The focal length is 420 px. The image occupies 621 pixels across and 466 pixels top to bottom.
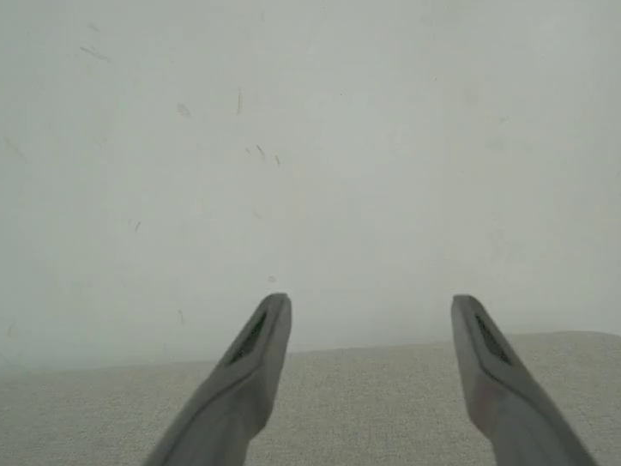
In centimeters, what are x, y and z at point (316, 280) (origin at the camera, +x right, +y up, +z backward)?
(0.8, -6.4, -56.6)

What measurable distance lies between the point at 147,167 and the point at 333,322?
302mm

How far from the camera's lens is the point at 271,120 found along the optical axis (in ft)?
1.640

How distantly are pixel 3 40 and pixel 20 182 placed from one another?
15.3 cm

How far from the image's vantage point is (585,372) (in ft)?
1.207

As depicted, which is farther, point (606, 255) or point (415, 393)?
point (606, 255)

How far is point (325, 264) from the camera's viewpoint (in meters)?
0.557

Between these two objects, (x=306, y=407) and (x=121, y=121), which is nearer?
(x=306, y=407)

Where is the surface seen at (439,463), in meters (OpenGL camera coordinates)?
(0.090, -0.163, -0.281)

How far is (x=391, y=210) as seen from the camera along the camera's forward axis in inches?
20.73

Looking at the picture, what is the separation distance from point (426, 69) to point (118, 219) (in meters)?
0.406

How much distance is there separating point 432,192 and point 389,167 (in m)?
0.063

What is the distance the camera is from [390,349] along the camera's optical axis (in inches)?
17.58

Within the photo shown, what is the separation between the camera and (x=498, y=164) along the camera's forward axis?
49.7cm

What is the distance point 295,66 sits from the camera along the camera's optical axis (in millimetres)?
479

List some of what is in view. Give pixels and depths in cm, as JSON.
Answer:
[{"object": "pale wall", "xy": [375, 117], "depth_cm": 49.0}]

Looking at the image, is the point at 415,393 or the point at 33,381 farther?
the point at 33,381

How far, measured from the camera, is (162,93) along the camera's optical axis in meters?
0.498
